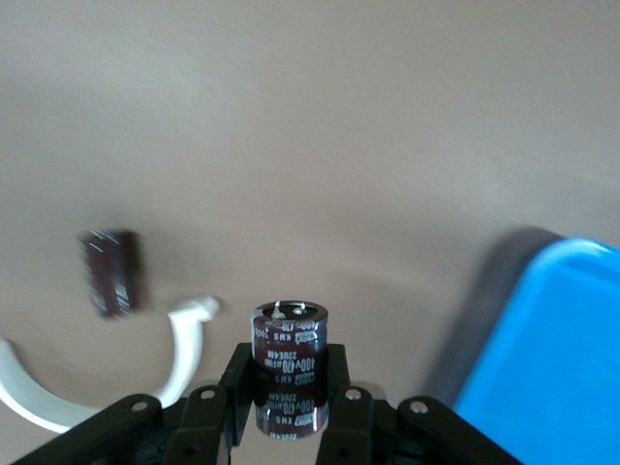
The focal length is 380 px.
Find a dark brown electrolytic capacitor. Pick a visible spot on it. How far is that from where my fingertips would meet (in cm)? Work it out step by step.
Where the fingertips would meet: at (289, 378), depth ≈ 16.4 cm
Dark brown electrolytic capacitor: at (110, 252), depth ≈ 26.4 cm
Forward = object depth − fingertip depth = 26.4 − 16.4 = 10.0 cm
Right of the fingertips ≈ -13.3 cm
Down from the fingertips ≈ -5.1 cm
Total distance = √(forward² + right² + down²) = √(10.0² + (-13.3)² + (-5.1)²) = 17.4 cm
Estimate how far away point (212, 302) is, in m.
0.290
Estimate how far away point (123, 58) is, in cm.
25.7
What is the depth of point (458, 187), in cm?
28.2
